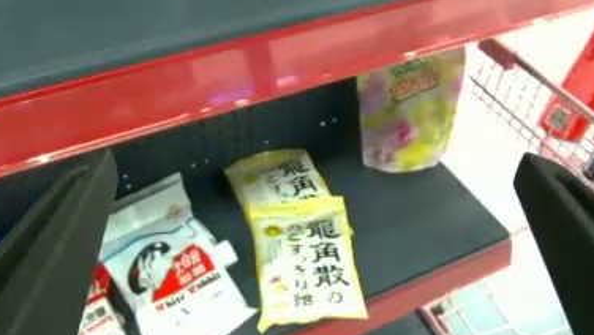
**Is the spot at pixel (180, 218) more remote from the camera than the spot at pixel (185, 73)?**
yes

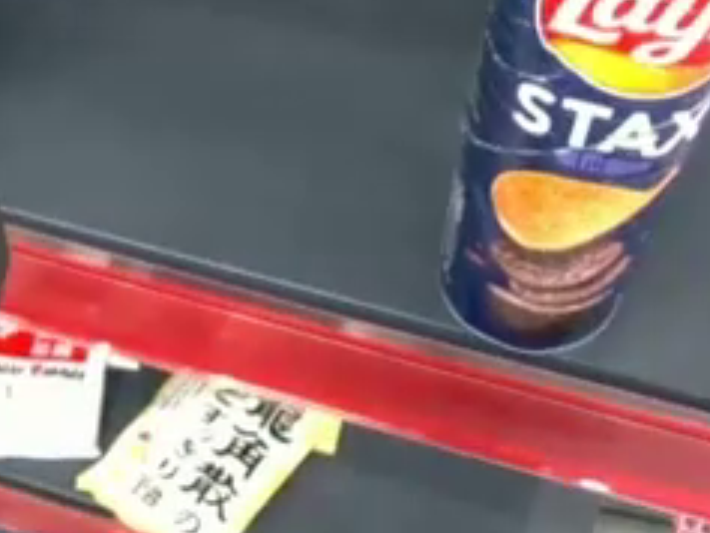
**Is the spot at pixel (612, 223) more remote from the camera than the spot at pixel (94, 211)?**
no

